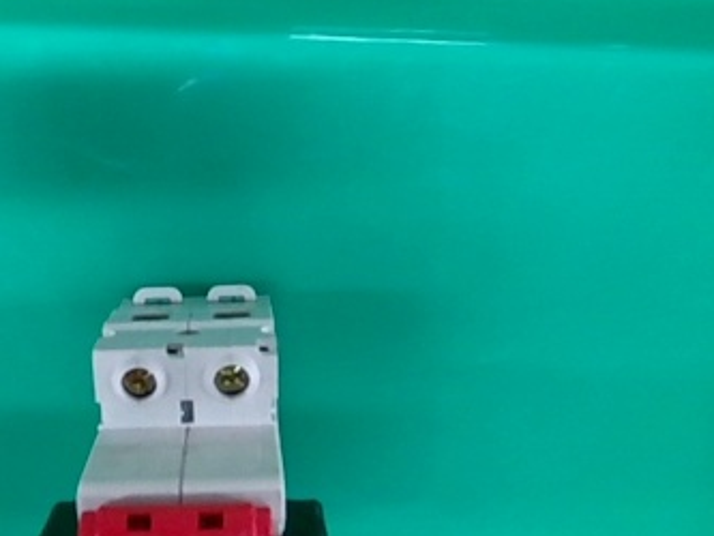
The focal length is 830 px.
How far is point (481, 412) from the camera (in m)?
0.208
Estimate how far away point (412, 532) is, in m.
0.216
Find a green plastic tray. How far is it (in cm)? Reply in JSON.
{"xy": [567, 181], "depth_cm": 19.4}
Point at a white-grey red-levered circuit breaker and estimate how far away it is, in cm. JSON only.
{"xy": [181, 487], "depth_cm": 14.1}
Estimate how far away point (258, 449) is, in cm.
15.3
